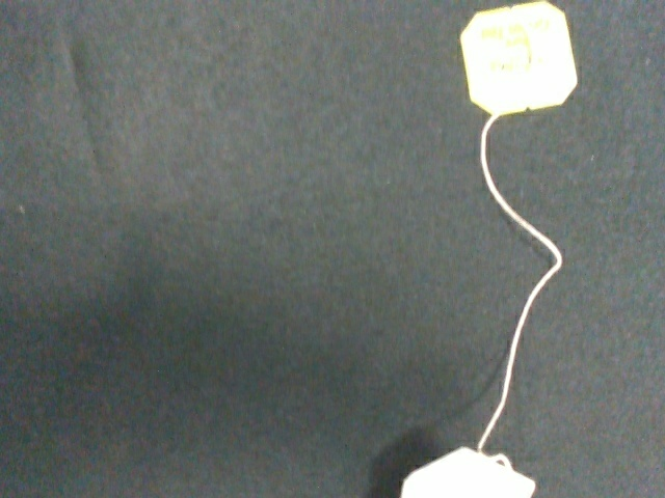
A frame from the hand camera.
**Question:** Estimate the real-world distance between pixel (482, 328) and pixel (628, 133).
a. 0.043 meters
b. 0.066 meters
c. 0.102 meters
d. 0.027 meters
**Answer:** b

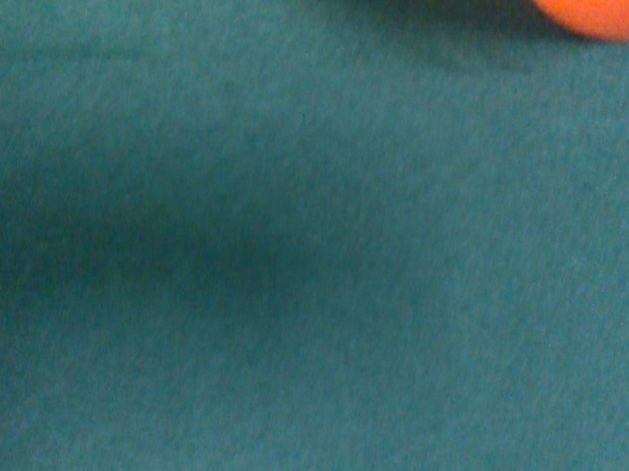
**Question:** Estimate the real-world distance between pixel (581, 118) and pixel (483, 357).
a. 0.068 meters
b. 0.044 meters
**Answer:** a

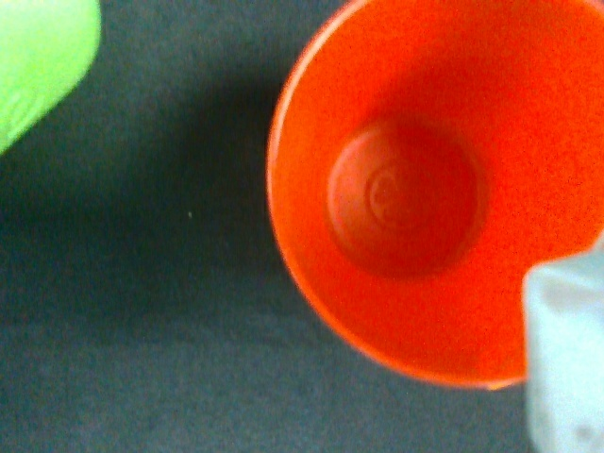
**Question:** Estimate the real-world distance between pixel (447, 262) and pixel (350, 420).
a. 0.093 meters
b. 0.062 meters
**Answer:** b

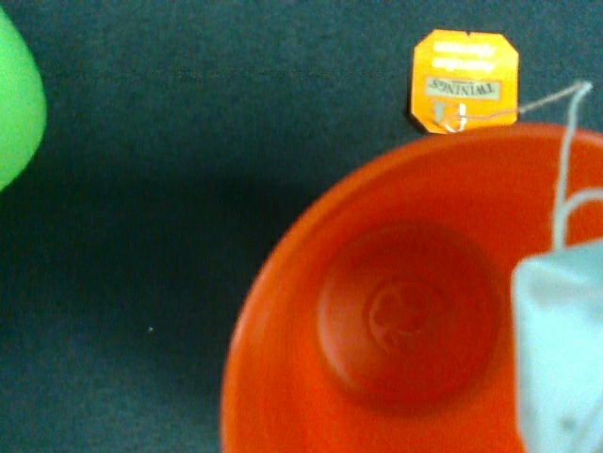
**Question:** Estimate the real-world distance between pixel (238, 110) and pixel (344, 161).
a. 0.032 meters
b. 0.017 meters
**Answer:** a

